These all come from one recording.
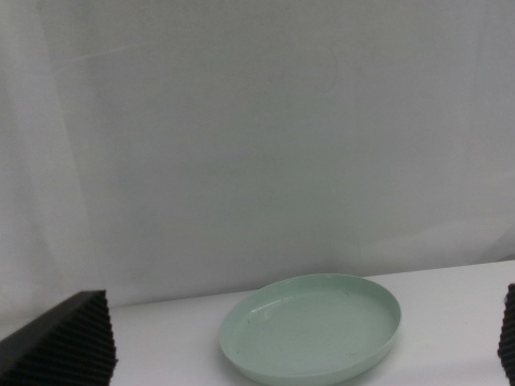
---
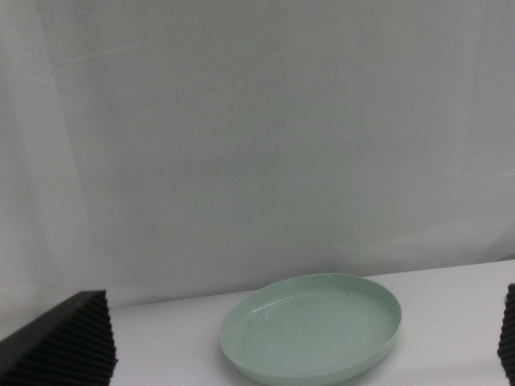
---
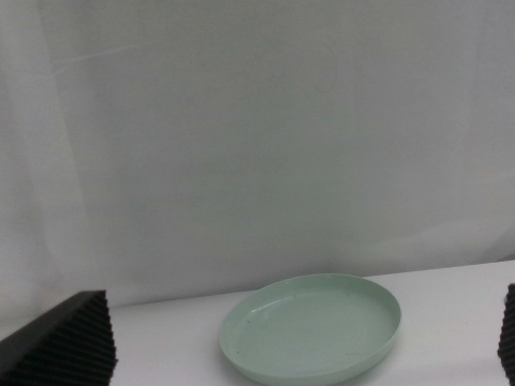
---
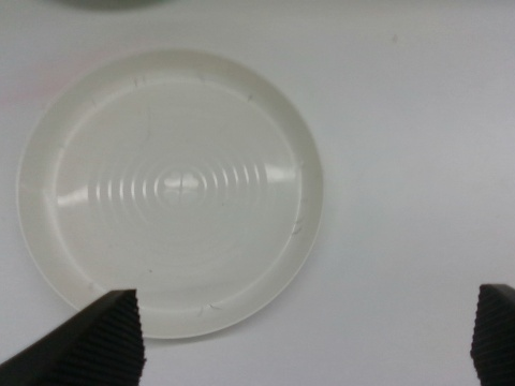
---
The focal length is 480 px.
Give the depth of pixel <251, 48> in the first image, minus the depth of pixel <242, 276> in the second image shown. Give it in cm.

-8.4 cm

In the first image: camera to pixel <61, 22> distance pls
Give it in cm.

53.9 cm

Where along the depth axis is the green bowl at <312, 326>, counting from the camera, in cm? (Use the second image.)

51.1 cm

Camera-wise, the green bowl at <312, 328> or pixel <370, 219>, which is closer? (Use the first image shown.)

The green bowl at <312, 328>

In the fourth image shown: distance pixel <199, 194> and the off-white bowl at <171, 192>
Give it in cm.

1.8 cm

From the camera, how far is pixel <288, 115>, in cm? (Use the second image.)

56.7 cm

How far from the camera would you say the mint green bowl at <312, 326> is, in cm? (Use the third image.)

51.1 cm

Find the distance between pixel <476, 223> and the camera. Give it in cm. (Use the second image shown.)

61.6 cm

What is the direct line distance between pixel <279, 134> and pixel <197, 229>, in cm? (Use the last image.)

8.4 cm

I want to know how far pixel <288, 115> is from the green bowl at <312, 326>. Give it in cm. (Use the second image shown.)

24.0 cm

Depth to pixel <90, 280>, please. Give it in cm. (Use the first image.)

63.4 cm

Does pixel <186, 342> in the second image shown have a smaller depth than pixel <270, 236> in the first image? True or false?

True

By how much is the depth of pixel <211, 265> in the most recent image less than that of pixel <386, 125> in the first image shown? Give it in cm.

26.8 cm

